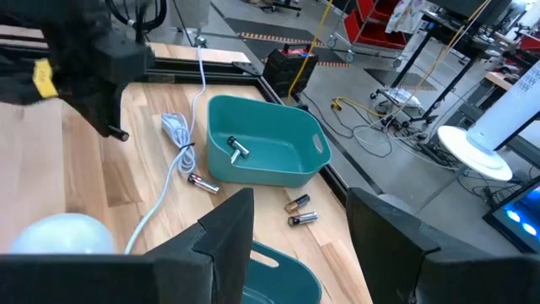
Operator: Left or right of the gripper: the black-and-silver battery @ (196,180)? Tell me briefly.
Robot: Left, no doubt.
Operator: At what distance from the camera does the teal bin @ (276,130) appear? I need it in cm. Tell me briefly.
Robot: It's about 54.3cm away.
Operator: How far forward, along the gripper's axis, is the black-and-silver battery @ (196,180) from the tips of the jaws? I need it in cm. Tell me briefly.
Robot: Around 27.7cm to go.
Operator: Give me the side offset to the teal bin @ (276,130), measured from the fingertips. I need it in cm. Tell me briefly.
Robot: Approximately 0.6cm to the left.
